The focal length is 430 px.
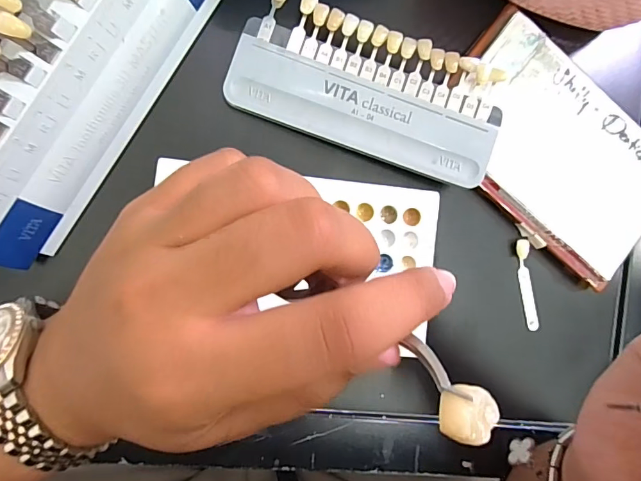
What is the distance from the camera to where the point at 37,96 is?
0.580 ft

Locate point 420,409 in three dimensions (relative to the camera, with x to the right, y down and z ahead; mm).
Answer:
(58, 97, 257)

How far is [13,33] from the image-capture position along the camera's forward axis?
6.27 inches

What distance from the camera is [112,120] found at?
0.206 m

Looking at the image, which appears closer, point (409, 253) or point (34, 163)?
point (34, 163)

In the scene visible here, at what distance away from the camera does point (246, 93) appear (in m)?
0.225

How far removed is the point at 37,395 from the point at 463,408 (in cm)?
13.2

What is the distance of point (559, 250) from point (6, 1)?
0.292 m

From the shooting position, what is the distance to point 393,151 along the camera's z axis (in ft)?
0.768

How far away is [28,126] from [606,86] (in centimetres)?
34.3

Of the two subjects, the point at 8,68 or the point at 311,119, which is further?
the point at 311,119

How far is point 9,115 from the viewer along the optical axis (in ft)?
0.568

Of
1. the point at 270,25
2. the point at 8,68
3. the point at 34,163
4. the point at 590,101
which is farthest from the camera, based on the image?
the point at 590,101

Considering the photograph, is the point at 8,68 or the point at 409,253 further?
the point at 409,253

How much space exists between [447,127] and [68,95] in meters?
0.185

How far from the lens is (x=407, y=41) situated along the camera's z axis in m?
0.230

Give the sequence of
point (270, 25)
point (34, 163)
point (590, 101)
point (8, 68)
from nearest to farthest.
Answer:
point (8, 68) → point (34, 163) → point (270, 25) → point (590, 101)

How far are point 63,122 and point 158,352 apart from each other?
0.462 ft

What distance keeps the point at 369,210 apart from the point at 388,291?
0.459 ft

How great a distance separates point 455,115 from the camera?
0.770ft

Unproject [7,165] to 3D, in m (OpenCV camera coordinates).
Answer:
(-0.132, -0.032, 0.180)

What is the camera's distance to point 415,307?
10.4 cm

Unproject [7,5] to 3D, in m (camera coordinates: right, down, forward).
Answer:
(-0.115, -0.086, 0.154)
